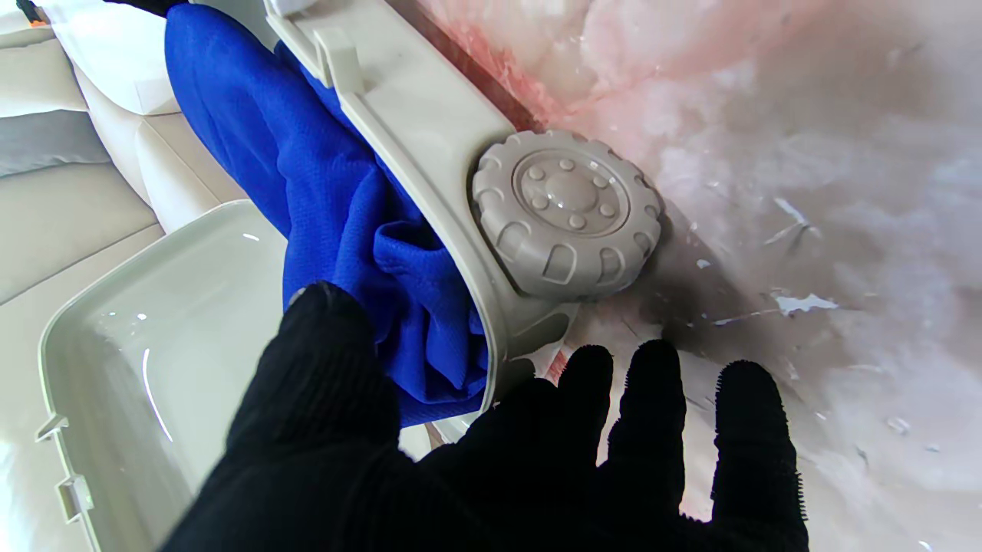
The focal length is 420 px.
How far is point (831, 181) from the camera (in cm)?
9.6
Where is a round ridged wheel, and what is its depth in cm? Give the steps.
Pixel: (568, 202)
Opposite edges: (521, 132), (617, 291)
Size in the image = sqrt((617 - 521)**2 + (291 - 132)**2) = 186 px
Physical size ~ 5.3 cm
Distance = focal length * physical size / size in the image = 420 * 5.3 / 186 = 12.0 cm
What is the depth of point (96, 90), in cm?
65.1
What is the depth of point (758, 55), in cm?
9.6
